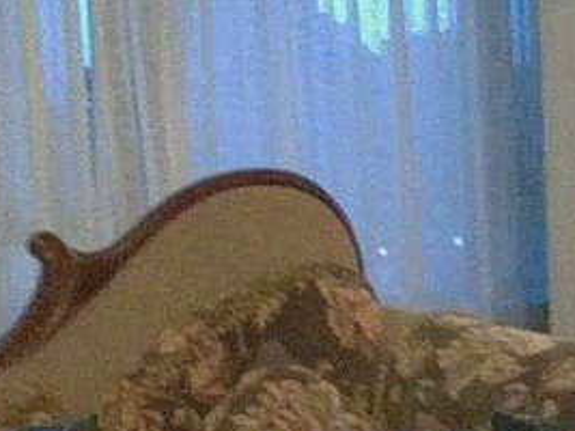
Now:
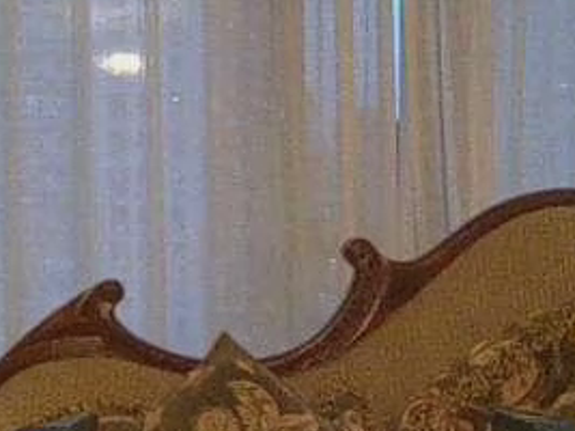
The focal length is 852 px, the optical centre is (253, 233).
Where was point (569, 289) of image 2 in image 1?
[253, 268]
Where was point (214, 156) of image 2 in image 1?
out of view
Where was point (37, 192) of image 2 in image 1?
out of view
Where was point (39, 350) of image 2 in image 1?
out of view
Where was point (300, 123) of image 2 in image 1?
out of view
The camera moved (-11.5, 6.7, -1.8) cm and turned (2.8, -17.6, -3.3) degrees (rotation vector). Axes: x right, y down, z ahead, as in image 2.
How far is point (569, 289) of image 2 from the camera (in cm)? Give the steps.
Match in image 1: (253, 268)
Lens distortion: small
Corrected for the turn = (253, 268) rotated by (-2.8, 17.6, 3.3) degrees = (520, 321)
Parallax in x = 520 - 569 = -49 px
Pixels from centre = 520 - 253 = 267 px
Depth = (focal length * move right - pixels from centre * move ahead) / parallax = (852 * (-11.5) - 267 * (-1.8)) / (-49) = (-9798 - (-480.6)) / (-49) = -9317.4 / (-49) = 190.2 cm
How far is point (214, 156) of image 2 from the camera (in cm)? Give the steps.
Match in image 1: out of view, so can't triangulate
Depth by eye ≈ 249.3 cm
